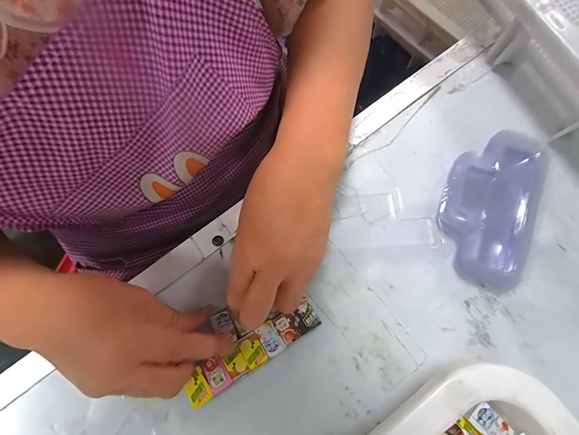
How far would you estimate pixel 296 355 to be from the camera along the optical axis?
0.240 meters

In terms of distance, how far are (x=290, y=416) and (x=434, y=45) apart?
0.567 meters

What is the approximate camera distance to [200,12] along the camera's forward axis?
164 millimetres

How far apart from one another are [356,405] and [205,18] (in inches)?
11.47

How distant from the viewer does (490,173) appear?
26.2cm

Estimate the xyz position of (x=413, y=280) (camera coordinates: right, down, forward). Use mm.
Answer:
(109, 55, 257)

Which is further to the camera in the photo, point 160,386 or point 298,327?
point 298,327

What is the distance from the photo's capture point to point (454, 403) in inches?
6.75

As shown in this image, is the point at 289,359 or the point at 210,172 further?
the point at 210,172

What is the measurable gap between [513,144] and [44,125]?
14.05 inches

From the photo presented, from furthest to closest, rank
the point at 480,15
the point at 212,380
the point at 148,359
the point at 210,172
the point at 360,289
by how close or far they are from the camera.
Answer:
the point at 480,15 > the point at 210,172 > the point at 360,289 > the point at 212,380 > the point at 148,359

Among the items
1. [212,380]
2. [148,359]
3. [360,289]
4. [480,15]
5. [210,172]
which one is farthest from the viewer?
[480,15]

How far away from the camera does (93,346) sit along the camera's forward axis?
19.3 cm

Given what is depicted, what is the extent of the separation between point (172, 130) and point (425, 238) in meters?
0.225

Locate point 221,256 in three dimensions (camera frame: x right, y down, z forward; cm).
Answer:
(-6.2, 3.5, 26.5)

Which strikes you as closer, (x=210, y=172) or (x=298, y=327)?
(x=298, y=327)

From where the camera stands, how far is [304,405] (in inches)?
9.13

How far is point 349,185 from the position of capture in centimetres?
27.7

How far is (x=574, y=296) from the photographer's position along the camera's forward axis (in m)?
0.253

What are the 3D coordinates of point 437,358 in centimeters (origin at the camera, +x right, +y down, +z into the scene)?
(12.2, 11.6, 24.0)

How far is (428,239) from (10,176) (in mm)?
305

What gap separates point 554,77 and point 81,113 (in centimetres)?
38.0

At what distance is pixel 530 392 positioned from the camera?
6.72 inches
